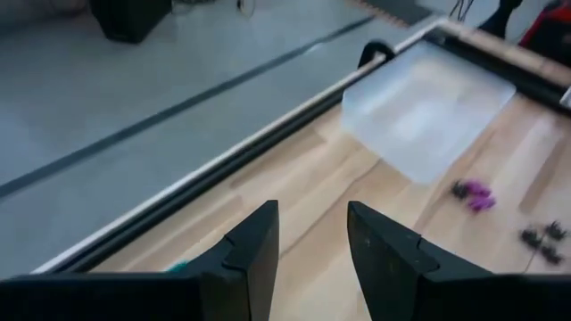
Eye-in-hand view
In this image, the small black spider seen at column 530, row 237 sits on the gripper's right.
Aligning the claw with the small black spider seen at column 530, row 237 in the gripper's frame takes 31.3 centimetres right and 16.9 centimetres down.
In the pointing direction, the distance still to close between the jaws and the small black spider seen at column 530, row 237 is 23.0 centimetres.
